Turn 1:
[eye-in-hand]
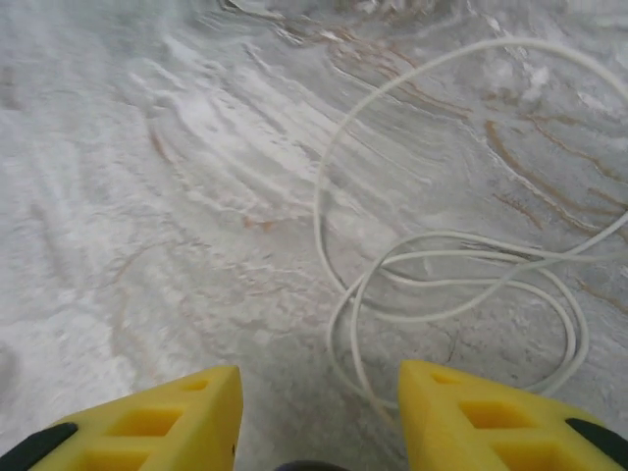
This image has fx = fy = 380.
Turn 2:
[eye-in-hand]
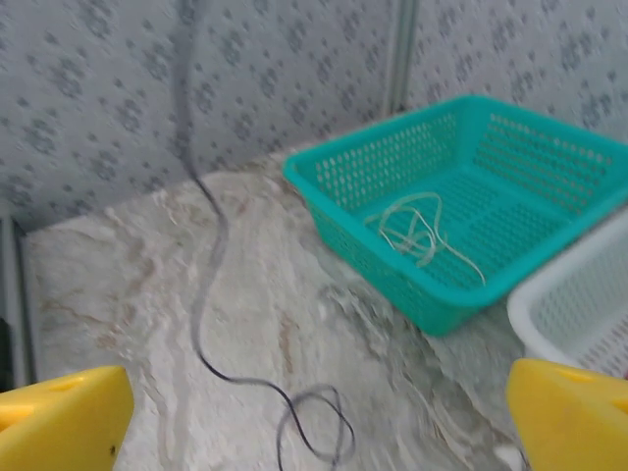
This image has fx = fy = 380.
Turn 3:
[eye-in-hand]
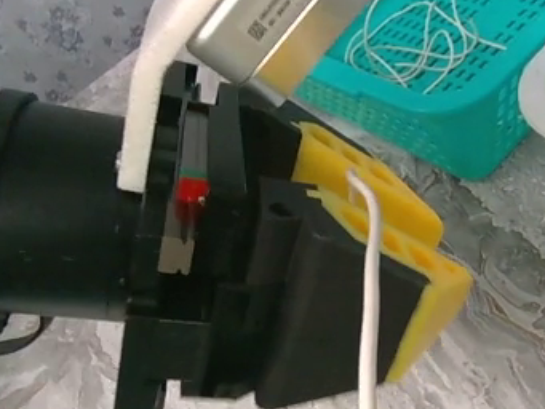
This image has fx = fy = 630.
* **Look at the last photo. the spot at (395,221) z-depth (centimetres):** 20.2
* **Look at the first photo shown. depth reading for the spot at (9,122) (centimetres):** 17.9
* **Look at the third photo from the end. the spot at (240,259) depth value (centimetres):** 13.2
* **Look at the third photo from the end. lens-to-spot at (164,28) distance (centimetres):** 18.5
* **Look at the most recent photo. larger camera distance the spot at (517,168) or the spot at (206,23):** spot at (517,168)
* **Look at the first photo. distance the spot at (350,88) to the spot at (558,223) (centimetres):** 8.9
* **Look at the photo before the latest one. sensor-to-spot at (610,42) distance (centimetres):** 49.2
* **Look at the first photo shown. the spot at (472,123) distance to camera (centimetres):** 13.6
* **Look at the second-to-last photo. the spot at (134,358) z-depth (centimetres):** 36.0
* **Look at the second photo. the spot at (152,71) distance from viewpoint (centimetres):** 54.1
